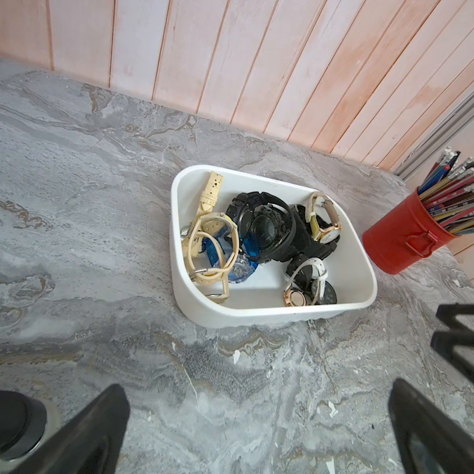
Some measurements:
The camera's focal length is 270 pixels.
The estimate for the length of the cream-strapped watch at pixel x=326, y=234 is 6.9 cm.
